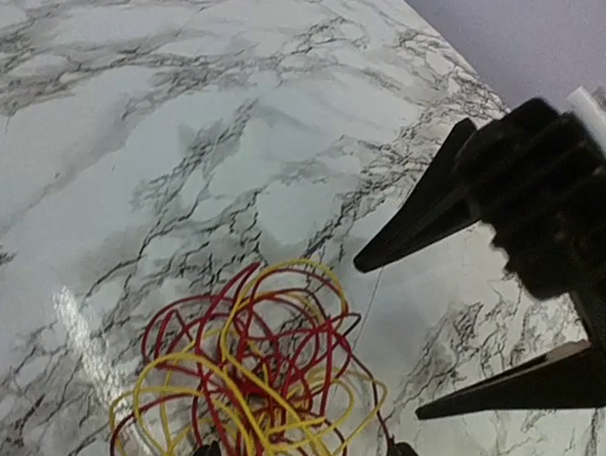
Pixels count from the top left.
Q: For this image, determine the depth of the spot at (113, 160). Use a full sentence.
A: The spot at (113, 160) appears at a camera distance of 231 mm.
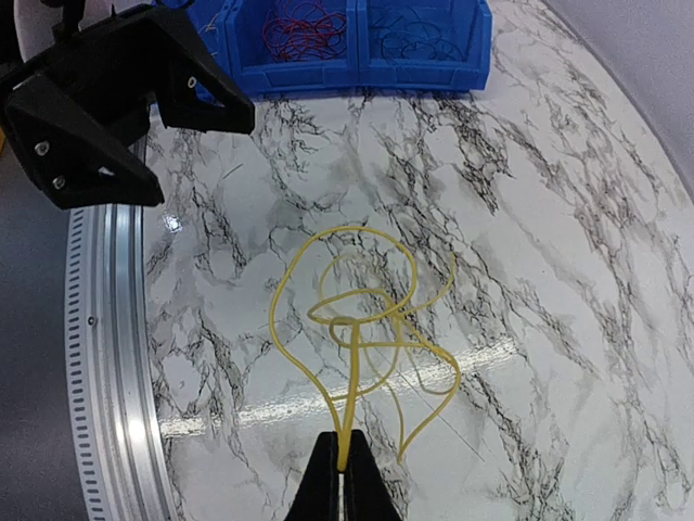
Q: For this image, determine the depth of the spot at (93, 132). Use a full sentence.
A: The spot at (93, 132) appears at a camera distance of 113 mm.
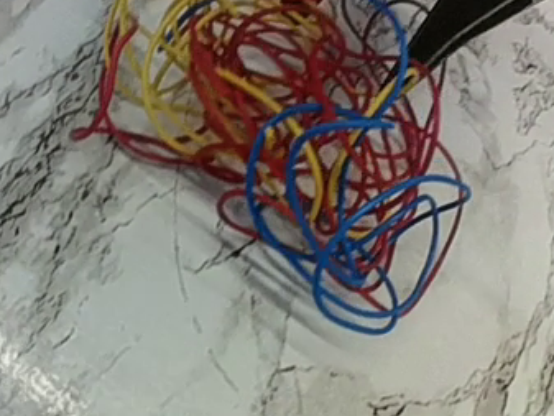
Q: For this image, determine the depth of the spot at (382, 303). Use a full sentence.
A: The spot at (382, 303) appears at a camera distance of 179 mm.
